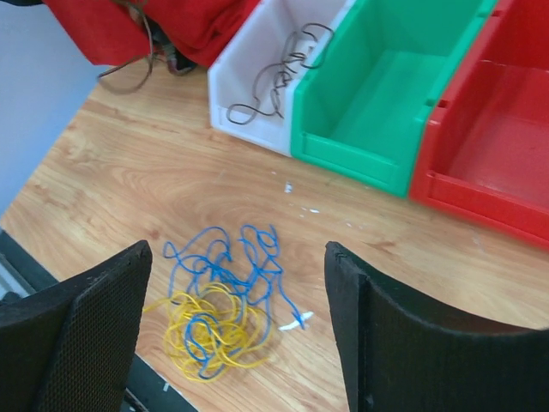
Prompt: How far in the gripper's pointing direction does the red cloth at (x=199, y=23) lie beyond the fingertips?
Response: About 15.5 inches along the axis.

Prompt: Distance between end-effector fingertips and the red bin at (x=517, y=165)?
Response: Roughly 10.7 inches.

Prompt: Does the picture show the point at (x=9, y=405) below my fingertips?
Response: Yes.

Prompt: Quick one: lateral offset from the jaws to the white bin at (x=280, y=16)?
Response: Just about 1.5 inches to the right.

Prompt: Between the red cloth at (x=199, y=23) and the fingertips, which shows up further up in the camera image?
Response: The red cloth at (x=199, y=23) is further up in the camera image.

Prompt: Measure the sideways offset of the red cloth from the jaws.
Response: Maybe 2.5 inches to the left.

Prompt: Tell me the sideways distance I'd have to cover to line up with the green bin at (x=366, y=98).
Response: I'd say 5.0 inches to the right.

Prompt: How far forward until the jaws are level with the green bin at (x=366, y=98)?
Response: About 10.2 inches along the axis.

